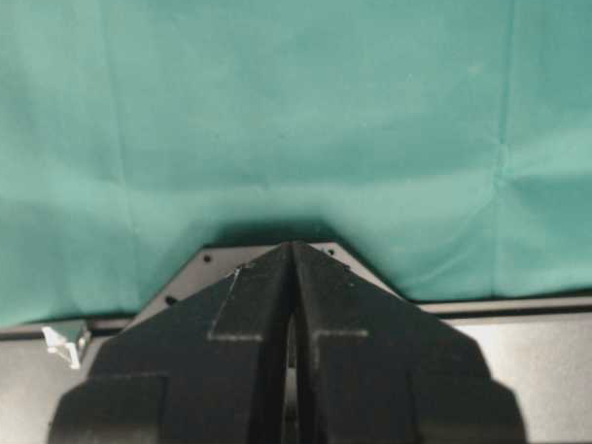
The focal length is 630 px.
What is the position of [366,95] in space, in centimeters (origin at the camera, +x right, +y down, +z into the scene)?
(4.2, -7.5, 37.9)

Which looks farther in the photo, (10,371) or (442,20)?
(10,371)

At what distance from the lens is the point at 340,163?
39.6 centimetres

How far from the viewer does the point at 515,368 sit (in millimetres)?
465

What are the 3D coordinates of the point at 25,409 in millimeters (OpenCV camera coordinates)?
(-206, 143, 479)

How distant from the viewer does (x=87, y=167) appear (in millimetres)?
398

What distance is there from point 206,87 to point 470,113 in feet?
0.525

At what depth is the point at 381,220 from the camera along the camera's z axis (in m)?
0.412

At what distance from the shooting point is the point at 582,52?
373 mm

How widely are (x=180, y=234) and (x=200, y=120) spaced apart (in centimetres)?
7.8

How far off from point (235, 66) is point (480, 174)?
16.6cm

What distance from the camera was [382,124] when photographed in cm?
38.7

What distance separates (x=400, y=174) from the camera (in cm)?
40.0

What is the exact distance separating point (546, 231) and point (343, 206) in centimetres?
13.6

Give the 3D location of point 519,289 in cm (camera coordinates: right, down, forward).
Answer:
(15.4, 4.6, 43.6)

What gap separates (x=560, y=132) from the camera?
15.38 inches

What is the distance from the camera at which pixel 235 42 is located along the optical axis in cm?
36.6

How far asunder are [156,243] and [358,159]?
0.143 metres

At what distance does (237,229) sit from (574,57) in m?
0.229
